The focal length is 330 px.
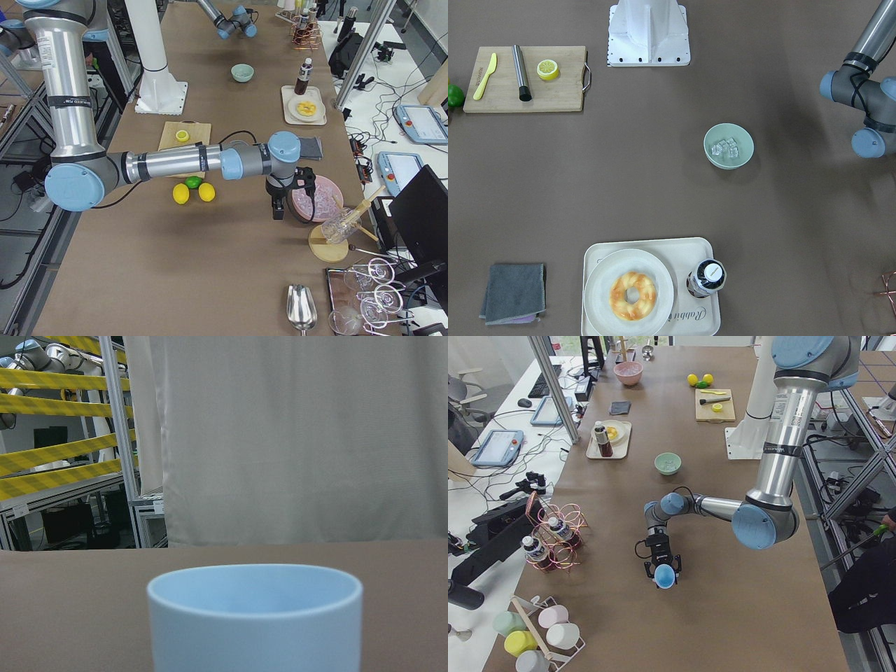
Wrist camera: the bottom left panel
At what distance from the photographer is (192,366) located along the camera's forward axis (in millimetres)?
1020

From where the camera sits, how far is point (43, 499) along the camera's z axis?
1573mm

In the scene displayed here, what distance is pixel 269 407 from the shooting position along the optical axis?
0.99 meters

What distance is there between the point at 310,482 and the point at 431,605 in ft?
2.43

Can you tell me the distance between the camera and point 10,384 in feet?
4.76

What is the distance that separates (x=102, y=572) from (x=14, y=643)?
15.7cm

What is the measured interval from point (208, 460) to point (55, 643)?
81.7cm

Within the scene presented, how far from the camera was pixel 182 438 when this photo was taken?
107.1 centimetres

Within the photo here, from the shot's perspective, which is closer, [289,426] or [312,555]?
[312,555]

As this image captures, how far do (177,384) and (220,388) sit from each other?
0.471 feet

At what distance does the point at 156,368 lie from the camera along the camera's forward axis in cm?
105.8

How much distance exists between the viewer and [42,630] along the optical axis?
1.082 feet

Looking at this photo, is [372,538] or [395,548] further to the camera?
[372,538]

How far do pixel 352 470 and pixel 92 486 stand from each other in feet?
4.90

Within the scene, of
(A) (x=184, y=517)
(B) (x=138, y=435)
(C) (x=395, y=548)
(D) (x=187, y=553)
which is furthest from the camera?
(B) (x=138, y=435)

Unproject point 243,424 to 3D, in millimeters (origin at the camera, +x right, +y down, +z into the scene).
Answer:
(61, -255, 1021)

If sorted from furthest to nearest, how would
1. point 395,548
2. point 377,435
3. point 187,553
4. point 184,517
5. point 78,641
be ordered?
1. point 184,517
2. point 377,435
3. point 187,553
4. point 395,548
5. point 78,641

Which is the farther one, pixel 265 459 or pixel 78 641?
pixel 265 459

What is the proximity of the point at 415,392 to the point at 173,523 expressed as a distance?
83.7 centimetres

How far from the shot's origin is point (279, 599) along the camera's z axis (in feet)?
0.71

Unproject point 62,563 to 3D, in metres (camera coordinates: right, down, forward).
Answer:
(-0.256, 0.091, 0.516)

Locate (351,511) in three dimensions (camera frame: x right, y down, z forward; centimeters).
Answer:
(39.2, 1.7, 100.3)

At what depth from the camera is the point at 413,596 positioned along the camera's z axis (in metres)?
0.31
